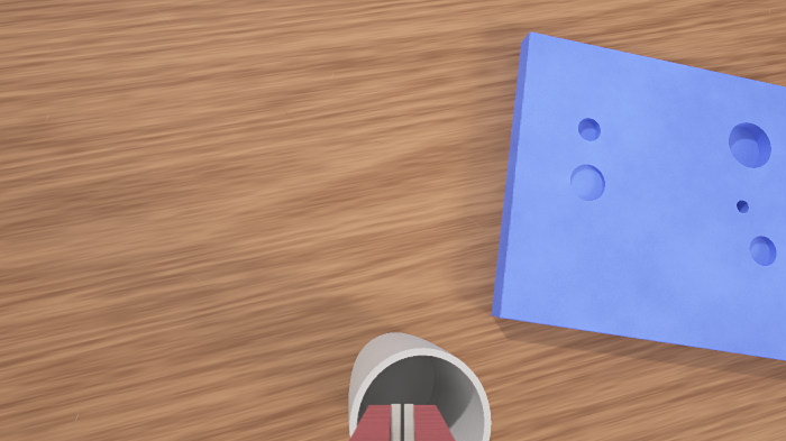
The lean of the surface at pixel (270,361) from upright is 90°.
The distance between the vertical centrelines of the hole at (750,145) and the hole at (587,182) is 12.2 centimetres.
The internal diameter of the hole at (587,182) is 2.4 centimetres.
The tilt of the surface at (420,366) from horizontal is 0°.
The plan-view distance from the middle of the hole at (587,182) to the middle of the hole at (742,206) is 10.8 centimetres.
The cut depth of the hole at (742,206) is 0.8 centimetres.
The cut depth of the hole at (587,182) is 0.3 centimetres.
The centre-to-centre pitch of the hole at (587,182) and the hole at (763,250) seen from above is 12.5 centimetres.
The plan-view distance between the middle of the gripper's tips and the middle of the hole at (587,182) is 16.6 centimetres.
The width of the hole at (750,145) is 3.2 centimetres.
